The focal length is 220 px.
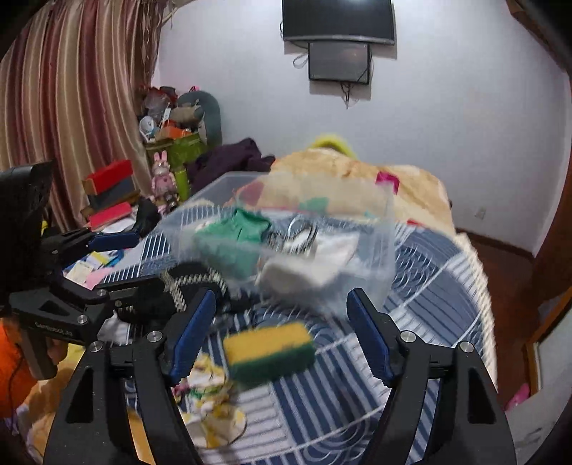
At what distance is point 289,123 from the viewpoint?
1475 mm

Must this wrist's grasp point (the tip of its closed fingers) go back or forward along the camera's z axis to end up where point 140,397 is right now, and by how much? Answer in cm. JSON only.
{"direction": "back", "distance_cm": 8.7}

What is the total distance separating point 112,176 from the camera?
2.879ft

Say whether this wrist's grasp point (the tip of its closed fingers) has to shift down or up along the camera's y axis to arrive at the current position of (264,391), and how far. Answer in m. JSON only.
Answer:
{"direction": "down", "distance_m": 0.087}

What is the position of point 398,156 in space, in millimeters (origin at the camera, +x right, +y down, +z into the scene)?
(824, -562, 1292)

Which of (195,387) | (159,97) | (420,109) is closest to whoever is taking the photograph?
(195,387)

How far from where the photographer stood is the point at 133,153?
143.5 centimetres

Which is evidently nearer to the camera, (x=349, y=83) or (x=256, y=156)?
(x=256, y=156)

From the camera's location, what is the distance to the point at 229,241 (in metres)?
0.196

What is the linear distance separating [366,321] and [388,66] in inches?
61.86

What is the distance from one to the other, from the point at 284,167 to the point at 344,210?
1.820 feet

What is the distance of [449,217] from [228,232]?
28.30 inches

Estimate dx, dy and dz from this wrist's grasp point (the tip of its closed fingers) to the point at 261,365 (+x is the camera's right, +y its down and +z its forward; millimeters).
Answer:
(-14, 55, 11)

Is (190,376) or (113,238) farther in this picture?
(113,238)

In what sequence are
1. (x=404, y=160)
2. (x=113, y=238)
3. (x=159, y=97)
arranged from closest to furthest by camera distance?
(x=113, y=238)
(x=404, y=160)
(x=159, y=97)

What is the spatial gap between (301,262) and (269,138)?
1634 mm

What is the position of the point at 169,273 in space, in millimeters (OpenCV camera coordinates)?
(-116, 38, 211)

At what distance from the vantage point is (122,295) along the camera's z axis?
115 millimetres

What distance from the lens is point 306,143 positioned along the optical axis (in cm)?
151.7

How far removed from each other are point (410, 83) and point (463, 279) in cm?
144.3

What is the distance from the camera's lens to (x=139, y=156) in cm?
146.4

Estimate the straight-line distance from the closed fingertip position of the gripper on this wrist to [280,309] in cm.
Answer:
9.3

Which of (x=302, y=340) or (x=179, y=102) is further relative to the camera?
(x=179, y=102)

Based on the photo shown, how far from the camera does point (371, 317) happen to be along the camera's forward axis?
0.283 feet

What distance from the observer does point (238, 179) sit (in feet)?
1.129

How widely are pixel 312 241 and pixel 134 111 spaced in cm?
207.7

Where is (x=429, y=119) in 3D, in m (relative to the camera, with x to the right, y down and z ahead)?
(0.984, -0.774, 1.049)
